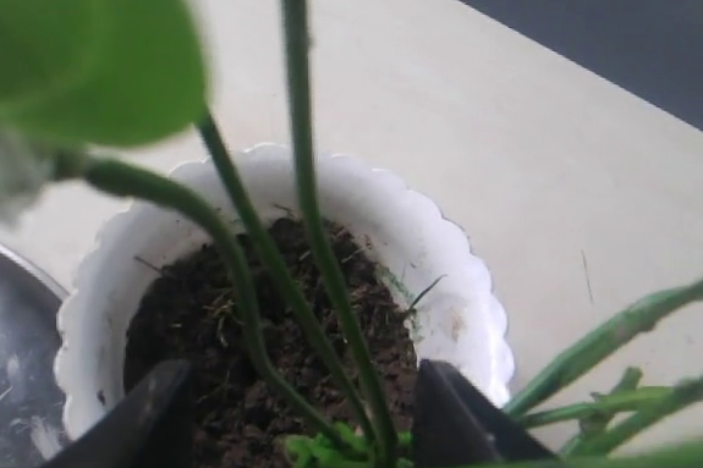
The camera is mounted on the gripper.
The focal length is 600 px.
To get my fingers lined up with the pot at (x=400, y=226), which way and how far do I move sideways?
(1) 1.2 inches to the left (2) 1.2 inches to the right
2
What's the camera's distance to the pot?
(1) 2.8 inches (2) 1.7 inches (3) 4.7 inches (4) 7.8 inches
4
